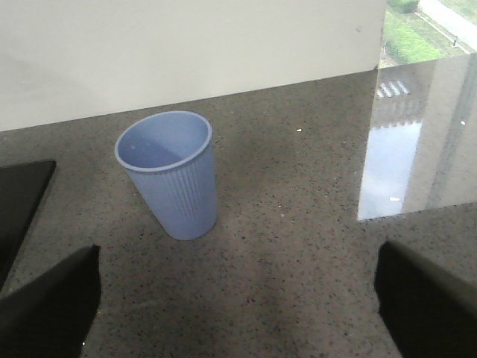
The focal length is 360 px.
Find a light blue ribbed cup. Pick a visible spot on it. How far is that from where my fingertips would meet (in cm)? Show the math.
Where the fingertips would meet: pixel (243, 270), depth ≈ 11.7 cm
Light blue ribbed cup: pixel (165, 151), depth ≈ 34.7 cm
Forward = object depth − fingertip depth = 34.7 − 11.7 = 23.0 cm
Right of the fingertips ≈ -7.3 cm
Down from the fingertips ≈ -5.1 cm
Distance = √(forward² + right² + down²) = √(23.0² + (-7.3)² + (-5.1)²) = 24.7 cm
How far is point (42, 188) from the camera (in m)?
0.438
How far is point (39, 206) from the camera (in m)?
0.423
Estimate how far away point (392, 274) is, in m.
0.106
